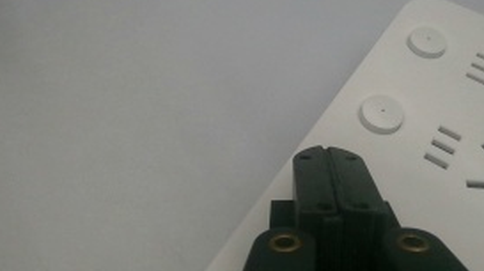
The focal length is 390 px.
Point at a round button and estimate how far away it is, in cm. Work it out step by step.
Position in the image: (382, 112)
Opposite edges: (359, 114), (403, 114)
Size in pixels = 403 - 359 = 44 px
Actual size ~ 1.5 cm
Distance from the camera = focal length * actual size / size in pixels = 390 * 1.5 / 44 = 13.3 cm
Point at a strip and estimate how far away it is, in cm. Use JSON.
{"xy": [456, 137], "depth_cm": 12.8}
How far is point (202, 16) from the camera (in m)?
0.197
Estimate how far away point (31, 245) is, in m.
0.131
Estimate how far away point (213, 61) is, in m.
0.181
